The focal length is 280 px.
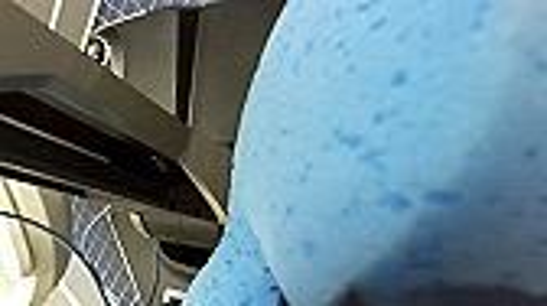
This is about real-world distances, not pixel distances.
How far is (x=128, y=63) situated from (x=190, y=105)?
0.475 ft

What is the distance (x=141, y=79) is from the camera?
1.633 ft

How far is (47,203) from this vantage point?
0.511m

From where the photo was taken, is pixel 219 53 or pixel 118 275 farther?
pixel 118 275

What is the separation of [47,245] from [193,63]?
0.407m

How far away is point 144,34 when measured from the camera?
19.38 inches

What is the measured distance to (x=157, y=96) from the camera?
0.482 metres

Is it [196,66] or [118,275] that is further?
[118,275]

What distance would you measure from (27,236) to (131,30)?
392 millimetres

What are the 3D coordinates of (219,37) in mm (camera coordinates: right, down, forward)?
(-77, -197, 474)

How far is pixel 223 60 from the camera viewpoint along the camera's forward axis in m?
0.470

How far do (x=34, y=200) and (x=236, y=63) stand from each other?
0.425 meters

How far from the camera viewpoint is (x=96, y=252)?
1059 millimetres

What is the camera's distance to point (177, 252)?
456 mm

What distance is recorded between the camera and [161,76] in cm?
47.9

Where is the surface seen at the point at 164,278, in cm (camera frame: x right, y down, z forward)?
(-17.1, 20.7, 47.9)

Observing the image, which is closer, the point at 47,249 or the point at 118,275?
the point at 47,249

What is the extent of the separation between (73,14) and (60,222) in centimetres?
68.6

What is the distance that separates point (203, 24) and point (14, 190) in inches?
16.87

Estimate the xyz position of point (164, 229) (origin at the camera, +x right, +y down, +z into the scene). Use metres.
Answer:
(-0.127, 0.093, 0.357)

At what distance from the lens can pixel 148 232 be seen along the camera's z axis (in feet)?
1.237
